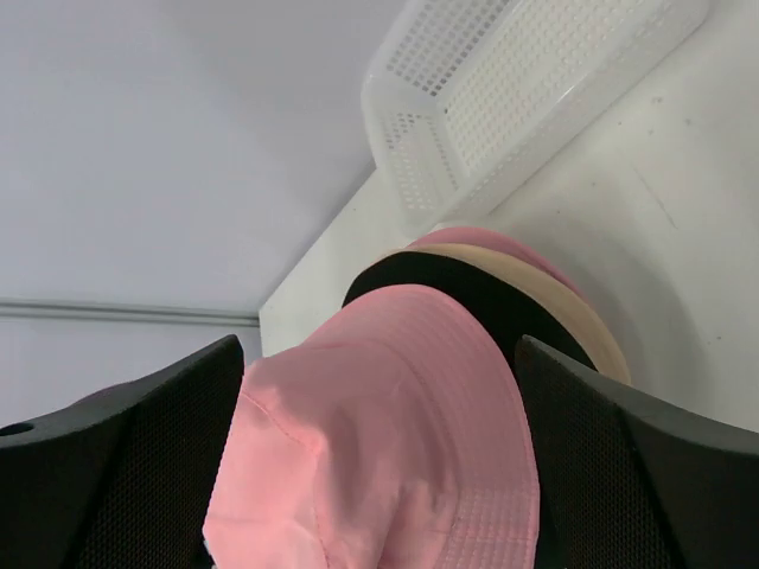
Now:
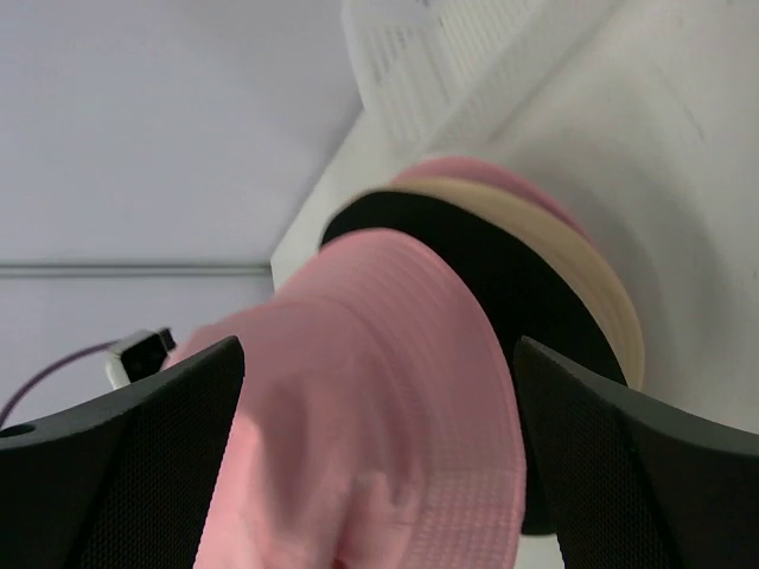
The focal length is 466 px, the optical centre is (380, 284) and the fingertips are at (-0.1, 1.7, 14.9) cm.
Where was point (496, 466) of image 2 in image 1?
[514, 488]
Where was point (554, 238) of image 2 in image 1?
[556, 296]
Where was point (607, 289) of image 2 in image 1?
[604, 342]
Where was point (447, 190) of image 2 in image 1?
[465, 253]
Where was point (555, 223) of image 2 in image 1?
[559, 286]
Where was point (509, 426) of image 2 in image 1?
[525, 454]
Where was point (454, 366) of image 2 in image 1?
[481, 403]
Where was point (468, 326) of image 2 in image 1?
[489, 365]
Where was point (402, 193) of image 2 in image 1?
[426, 254]
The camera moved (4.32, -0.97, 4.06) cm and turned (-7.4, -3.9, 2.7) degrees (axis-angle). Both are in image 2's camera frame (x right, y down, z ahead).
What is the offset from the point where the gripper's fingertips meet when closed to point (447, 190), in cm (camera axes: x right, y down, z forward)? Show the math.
In image 1: (465, 253)
Lens distortion: small
Without the rotation = (465, 253) rotated by (7.4, 3.9, -2.7) degrees = (497, 186)
Disparity in x = 497 - 447 = 50 px
Pixels from centre = 497 - 380 = 117 px
Depth = (focal length * move right - pixels from centre * move ahead) / disparity = (466 * 4.32 - 117 * 4.06) / 50 = (2013.12 - 475.02) / 50 = 1538.1 / 50 = 30.8 cm
Right of the camera = (x - centre x) * depth / focal length = (447 - 380) * 30.8 / 466 = 4.4 cm
Down from the camera = (y - centre y) * depth / focal length = (190 - 284) * 30.8 / 466 = -6.2 cm
From the fingertips = (right, down, depth) - fingertips = (4.4, -6.2, 30.8) - (-0.1, 1.7, 14.9) = (4.5, -7.9, 15.9) cm
Between the fingers? no
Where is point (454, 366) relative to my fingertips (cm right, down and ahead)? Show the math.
In image 1: (481, 403)
Lens distortion: small
Without the rotation = (481, 403) rotated by (7.4, 3.9, -2.7) degrees = (516, 337)
Disparity in x = 516 - 454 = 62 px
Pixels from centre = 516 - 380 = 136 px
Depth = (focal length * move right - pixels from centre * move ahead) / disparity = (466 * 4.32 - 136 * 4.06) / 62 = (2013.12 - 552.16) / 62 = 1460.96 / 62 = 23.6 cm
Right of the camera = (x - centre x) * depth / focal length = (454 - 380) * 23.6 / 466 = 3.7 cm
Down from the camera = (y - centre y) * depth / focal length = (366 - 284) * 23.6 / 466 = 4.2 cm
From the fingertips = (right, down, depth) - fingertips = (3.7, 4.2, 23.6) - (-0.1, 1.7, 14.9) = (3.8, 2.5, 8.7) cm
Between the fingers? no
